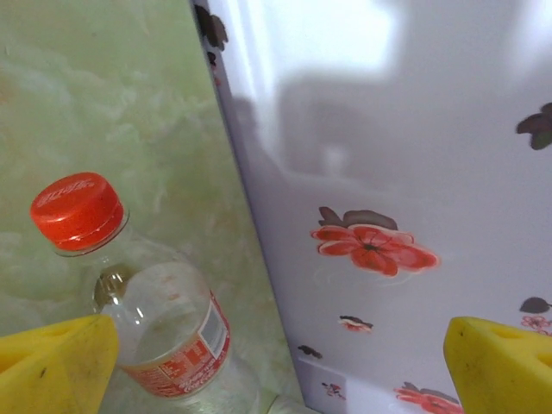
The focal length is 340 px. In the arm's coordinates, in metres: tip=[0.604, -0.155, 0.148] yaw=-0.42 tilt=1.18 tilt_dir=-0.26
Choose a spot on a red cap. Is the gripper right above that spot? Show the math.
Red cap: at (79, 212)
Spot straight below the gripper: (72, 252)
Offset right in the picture ≈ 0.003 m
Offset up in the picture ≈ 0.016 m
Picture right, in the arm's axes = (cos(yaw), sin(yaw)) = (cos(-0.42), sin(-0.42)) = (0.913, -0.408)
Picture up, in the arm's axes = (-sin(yaw), cos(yaw)) = (0.408, 0.913)
Move = offset right × picture right + offset up × picture up = 0.003 × (0.913, -0.408) + 0.016 × (0.408, 0.913) = (0.009, 0.013) m
Goal = tip + move = (0.604, -0.155) + (0.009, 0.013) = (0.613, -0.142) m
Distance to move = √(0.009² + 0.013²) = 0.016 m
Lined up (within 0.02 m)? 0.016 < 0.02, so yes
